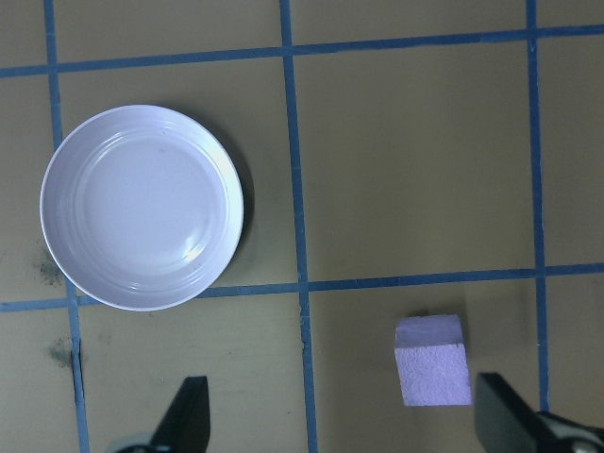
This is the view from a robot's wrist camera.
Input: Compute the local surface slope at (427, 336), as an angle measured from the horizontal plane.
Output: Around 82°.
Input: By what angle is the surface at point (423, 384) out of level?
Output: Around 8°.
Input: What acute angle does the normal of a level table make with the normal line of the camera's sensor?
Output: Around 3°.
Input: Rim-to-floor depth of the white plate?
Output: Around 23mm.
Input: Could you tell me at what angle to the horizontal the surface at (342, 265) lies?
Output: Around 0°.
